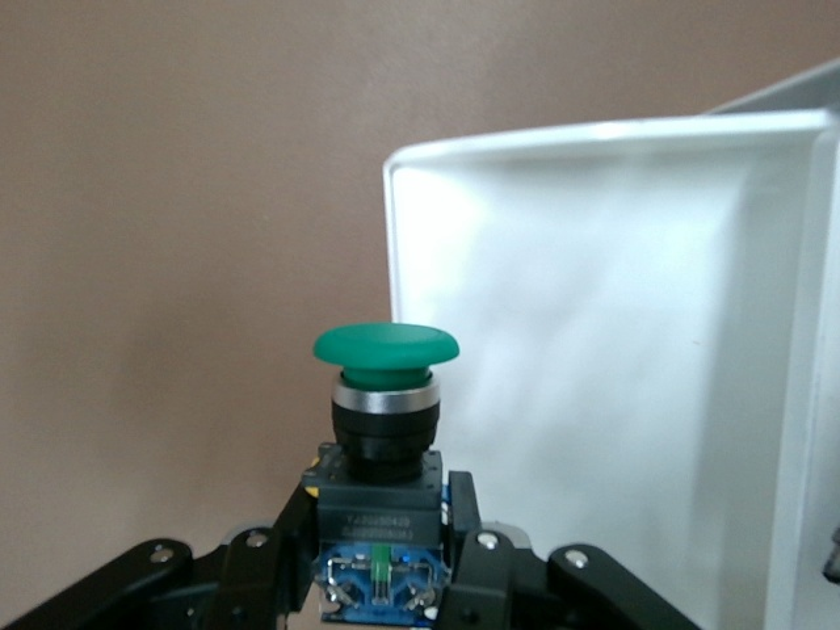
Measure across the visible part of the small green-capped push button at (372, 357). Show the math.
Physical size ≈ 3.7 cm
Opposite edges: (318, 357), (454, 357)
Apparent size = 454 - 318 = 136 px
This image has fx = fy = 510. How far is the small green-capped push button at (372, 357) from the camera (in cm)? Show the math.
Distance = focal length * physical size / apparent size = 510 * 3.7 / 136 = 13.9 cm
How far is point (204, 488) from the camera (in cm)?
35.4
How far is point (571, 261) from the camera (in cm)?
21.8
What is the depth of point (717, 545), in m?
0.234
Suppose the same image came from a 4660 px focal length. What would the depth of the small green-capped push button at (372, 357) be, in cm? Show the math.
Distance = focal length * physical size / apparent size = 4660 * 3.7 / 136 = 126.8 cm
